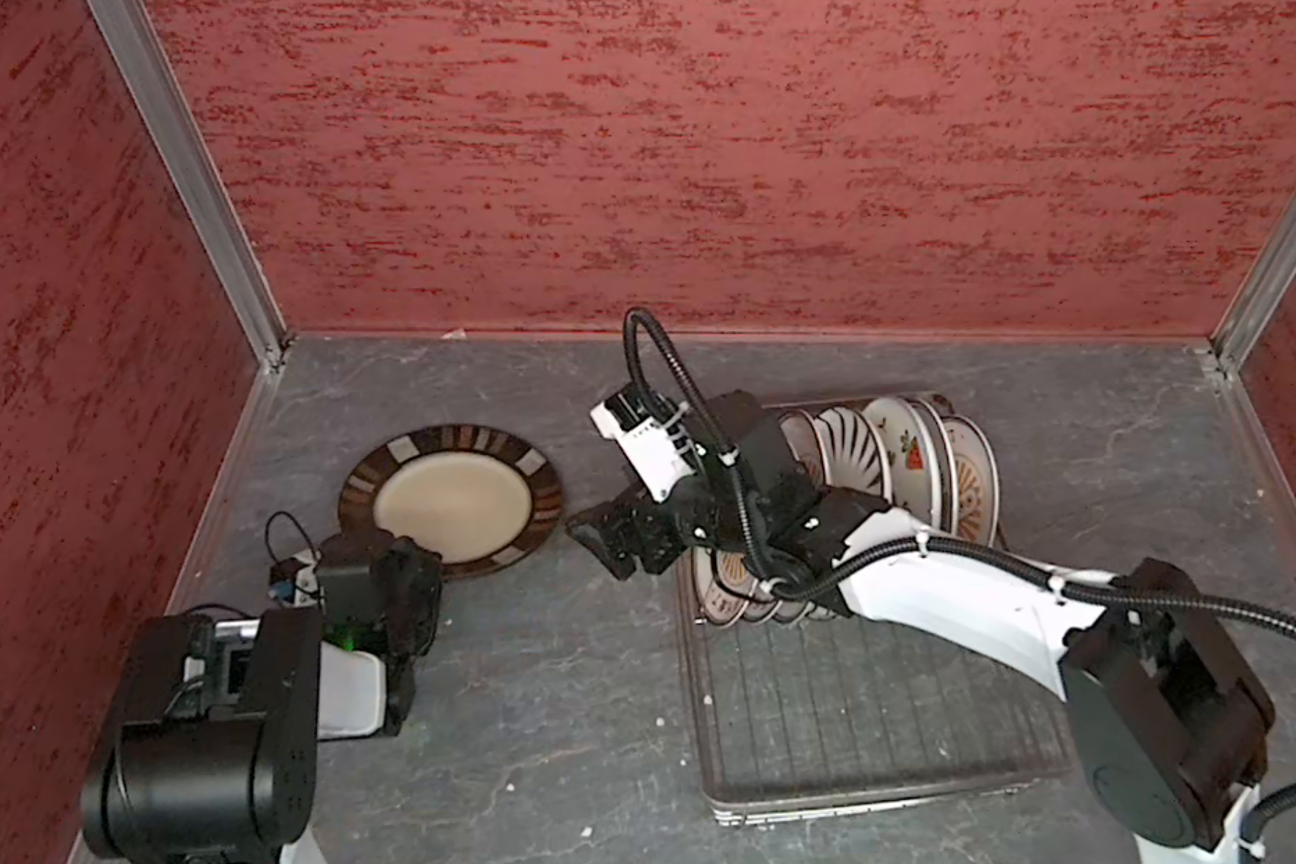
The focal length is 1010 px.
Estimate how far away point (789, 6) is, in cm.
94.5
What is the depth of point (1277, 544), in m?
1.085
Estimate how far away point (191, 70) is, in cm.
101.2
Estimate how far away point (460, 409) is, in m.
1.185
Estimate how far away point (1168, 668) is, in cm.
57.2
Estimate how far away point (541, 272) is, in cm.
119.5
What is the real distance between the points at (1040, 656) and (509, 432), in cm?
72.6
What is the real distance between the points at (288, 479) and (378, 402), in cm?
13.9
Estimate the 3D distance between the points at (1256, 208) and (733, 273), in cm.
60.1
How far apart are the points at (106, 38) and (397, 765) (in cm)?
73.1
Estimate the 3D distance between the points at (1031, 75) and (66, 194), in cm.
91.1
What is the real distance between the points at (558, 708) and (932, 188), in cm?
67.6
